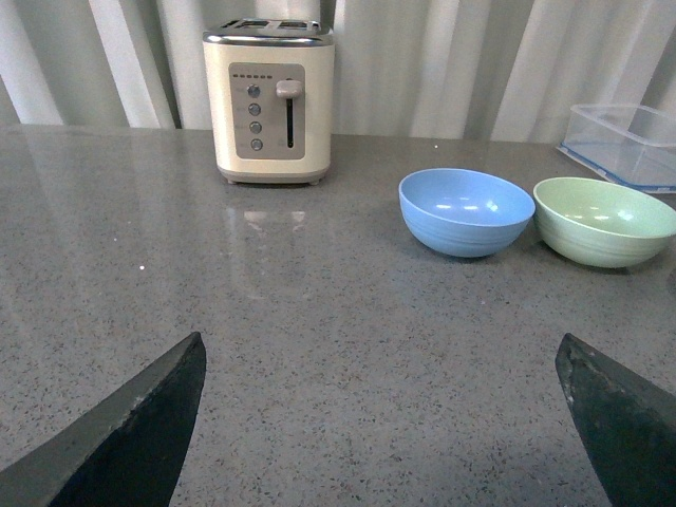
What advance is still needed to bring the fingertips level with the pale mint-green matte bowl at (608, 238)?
25.8 centimeters
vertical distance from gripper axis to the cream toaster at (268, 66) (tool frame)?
2.3 centimeters up
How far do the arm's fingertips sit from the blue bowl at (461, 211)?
41.6 centimeters
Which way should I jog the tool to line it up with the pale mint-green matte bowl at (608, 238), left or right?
right
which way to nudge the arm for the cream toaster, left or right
left
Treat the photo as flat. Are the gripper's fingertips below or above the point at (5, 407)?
above
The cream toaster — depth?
46.7 centimeters
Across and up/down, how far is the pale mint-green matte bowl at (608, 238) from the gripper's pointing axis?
23.6 centimeters right, then 10.2 centimeters down
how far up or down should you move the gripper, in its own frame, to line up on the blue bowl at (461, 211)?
12.6 centimeters down
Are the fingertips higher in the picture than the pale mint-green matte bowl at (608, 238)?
no
